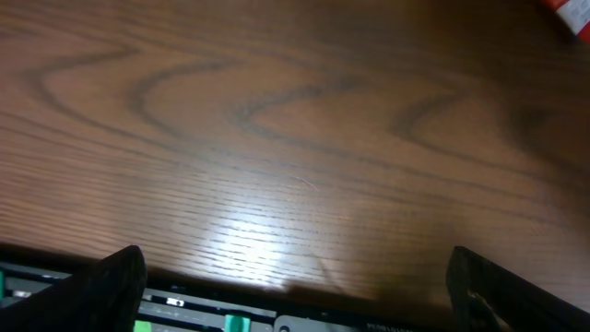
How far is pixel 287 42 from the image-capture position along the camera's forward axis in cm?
25.1

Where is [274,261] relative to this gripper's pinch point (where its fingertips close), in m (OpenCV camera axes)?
(-0.016, 0.054, 0.181)

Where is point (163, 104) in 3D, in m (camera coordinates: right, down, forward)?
(-0.114, -0.053, 0.264)

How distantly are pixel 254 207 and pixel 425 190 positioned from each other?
15.0 cm

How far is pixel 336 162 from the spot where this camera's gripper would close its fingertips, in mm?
174

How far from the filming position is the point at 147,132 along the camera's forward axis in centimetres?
26.9

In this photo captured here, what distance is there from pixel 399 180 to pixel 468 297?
0.183 metres

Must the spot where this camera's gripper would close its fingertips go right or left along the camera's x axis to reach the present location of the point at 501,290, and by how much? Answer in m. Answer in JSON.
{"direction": "right", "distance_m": 0.050}

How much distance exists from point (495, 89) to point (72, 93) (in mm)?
368

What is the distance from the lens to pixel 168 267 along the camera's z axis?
11.17 inches

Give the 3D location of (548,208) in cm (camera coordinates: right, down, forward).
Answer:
(21.9, 3.8, 25.3)

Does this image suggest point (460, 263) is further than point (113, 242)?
No

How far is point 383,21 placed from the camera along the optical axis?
244 mm

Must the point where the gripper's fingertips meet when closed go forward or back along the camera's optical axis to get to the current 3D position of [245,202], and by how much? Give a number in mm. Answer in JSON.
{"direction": "forward", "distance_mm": 176}

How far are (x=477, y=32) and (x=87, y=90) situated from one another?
0.339 metres

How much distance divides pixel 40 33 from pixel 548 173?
45.8 cm

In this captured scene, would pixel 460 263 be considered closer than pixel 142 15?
Yes

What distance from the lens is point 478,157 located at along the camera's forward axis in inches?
9.90

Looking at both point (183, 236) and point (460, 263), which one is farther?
point (183, 236)

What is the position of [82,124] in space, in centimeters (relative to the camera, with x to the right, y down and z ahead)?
(-19.2, -3.6, 27.2)

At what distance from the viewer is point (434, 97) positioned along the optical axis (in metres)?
0.248

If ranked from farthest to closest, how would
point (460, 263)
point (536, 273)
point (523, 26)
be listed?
point (536, 273) → point (523, 26) → point (460, 263)

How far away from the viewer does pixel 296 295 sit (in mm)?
278

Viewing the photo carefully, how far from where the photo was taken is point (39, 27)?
263 mm

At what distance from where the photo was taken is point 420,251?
0.265m

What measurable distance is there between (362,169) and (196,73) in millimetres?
166

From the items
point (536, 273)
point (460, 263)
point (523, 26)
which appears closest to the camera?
point (460, 263)
